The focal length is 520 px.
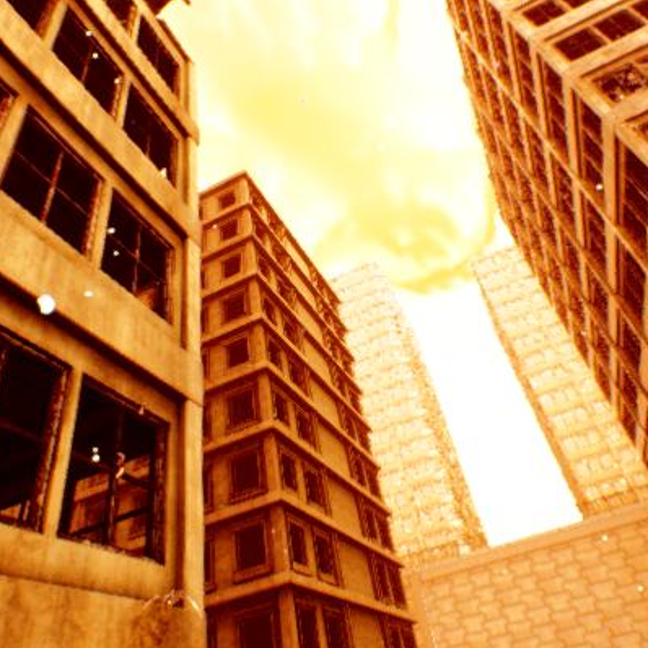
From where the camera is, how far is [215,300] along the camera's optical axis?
2849 cm

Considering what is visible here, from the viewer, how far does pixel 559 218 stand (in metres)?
27.3

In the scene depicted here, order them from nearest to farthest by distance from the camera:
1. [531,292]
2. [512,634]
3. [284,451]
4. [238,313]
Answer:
[284,451], [238,313], [512,634], [531,292]

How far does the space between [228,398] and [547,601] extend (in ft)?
134

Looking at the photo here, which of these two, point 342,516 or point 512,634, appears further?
point 512,634

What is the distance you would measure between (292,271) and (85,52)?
88.7 ft

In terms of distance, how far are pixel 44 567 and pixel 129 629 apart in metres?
0.92

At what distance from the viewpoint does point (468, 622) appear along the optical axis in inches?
1994

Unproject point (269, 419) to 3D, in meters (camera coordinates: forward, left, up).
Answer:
(22.85, 2.39, -4.07)

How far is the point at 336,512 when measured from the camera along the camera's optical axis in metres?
26.3

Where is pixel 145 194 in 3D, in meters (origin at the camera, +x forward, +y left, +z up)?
(7.61, 2.65, 1.93)

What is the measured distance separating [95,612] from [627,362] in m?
28.9

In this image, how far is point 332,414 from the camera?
3191 cm

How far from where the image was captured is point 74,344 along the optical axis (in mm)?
5202

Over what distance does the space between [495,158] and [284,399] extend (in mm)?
25154

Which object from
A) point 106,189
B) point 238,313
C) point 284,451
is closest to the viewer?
point 106,189

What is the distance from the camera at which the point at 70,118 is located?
652 cm

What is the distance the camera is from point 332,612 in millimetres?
21448

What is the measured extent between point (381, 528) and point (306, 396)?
10.8 m

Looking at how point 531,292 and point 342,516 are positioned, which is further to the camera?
point 531,292

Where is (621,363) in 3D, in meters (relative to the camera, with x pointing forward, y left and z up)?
(27.55, -15.57, -2.02)

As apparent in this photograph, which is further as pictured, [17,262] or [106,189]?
[106,189]

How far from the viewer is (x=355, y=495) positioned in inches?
1175
